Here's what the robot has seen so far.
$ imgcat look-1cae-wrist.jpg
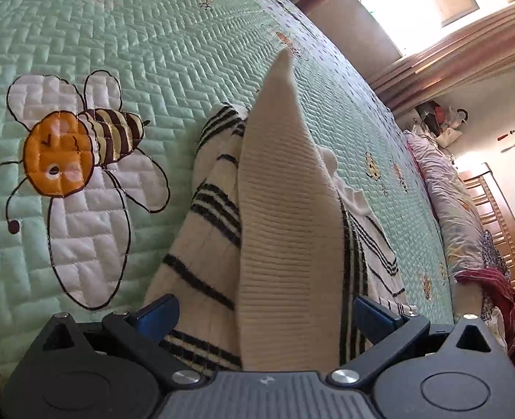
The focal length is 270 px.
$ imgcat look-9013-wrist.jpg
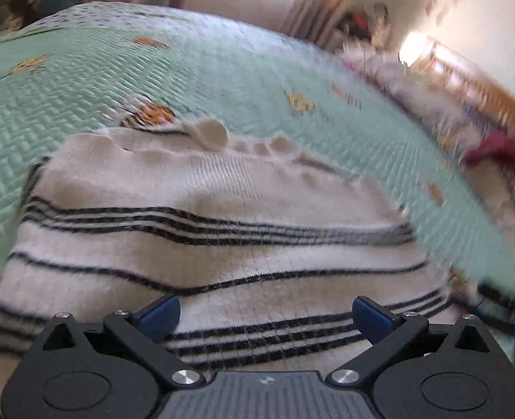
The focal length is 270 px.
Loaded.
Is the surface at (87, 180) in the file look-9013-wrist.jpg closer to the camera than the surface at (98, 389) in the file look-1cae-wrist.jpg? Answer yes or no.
no
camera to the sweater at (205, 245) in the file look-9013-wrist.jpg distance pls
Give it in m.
0.176
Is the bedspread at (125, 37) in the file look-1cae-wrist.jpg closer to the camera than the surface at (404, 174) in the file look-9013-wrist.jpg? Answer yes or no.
yes
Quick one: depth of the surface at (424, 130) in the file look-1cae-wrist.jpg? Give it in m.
2.060
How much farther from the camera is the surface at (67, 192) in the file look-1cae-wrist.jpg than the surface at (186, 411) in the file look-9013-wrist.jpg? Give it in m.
0.097
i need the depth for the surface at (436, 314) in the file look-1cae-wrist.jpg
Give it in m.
0.613
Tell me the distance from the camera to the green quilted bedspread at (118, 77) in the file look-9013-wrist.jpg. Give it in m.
0.375
